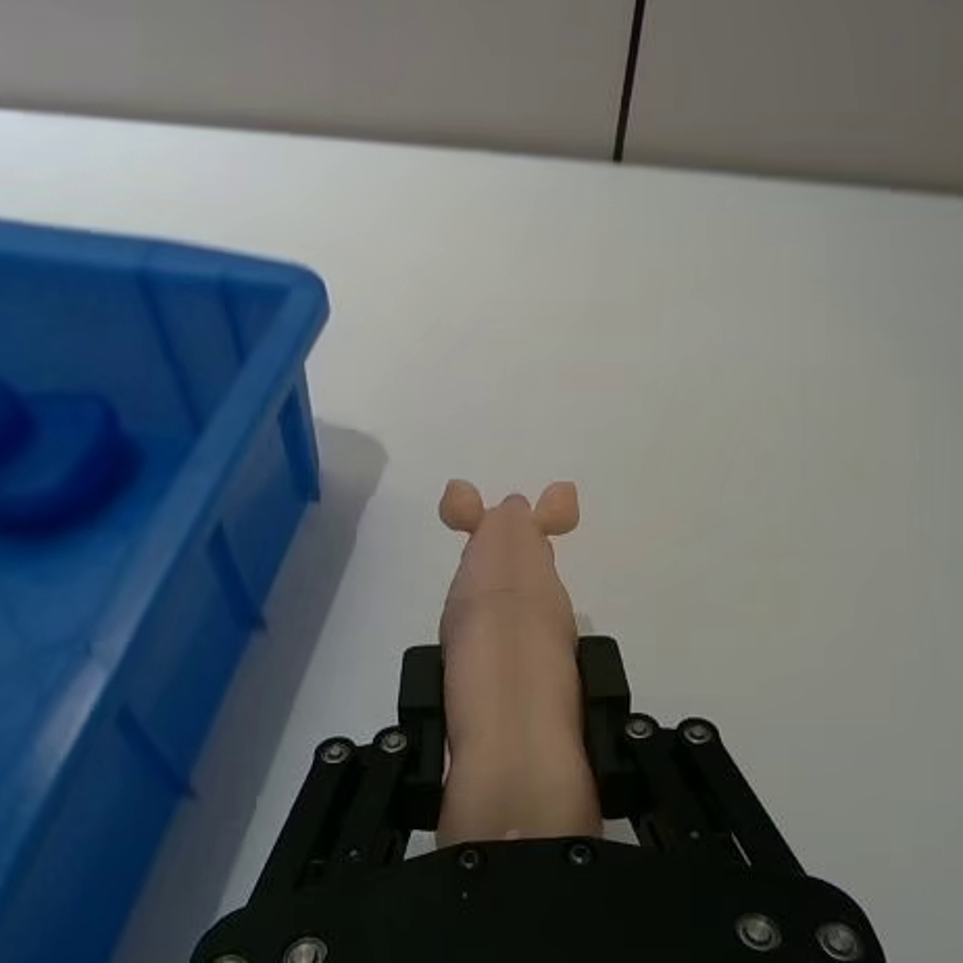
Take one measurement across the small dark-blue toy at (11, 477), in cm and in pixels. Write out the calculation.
True size ≈ 3.9 cm
Opposite edges: (2, 527), (26, 396)
Size in the image = sqrt((26 - 2)^2 + (527 - 396)^2) = 133 px
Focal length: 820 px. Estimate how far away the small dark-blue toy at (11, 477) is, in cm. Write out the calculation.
Distance from the camera = focal length * true size / size in the image = 820 * 3.9 / 133 = 24.0 cm
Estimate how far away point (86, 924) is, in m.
0.16
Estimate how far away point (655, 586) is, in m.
0.24
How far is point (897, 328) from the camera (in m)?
0.32
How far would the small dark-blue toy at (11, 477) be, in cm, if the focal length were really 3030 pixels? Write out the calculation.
Distance from the camera = focal length * true size / size in the image = 3030 * 3.9 / 133 = 88.8 cm
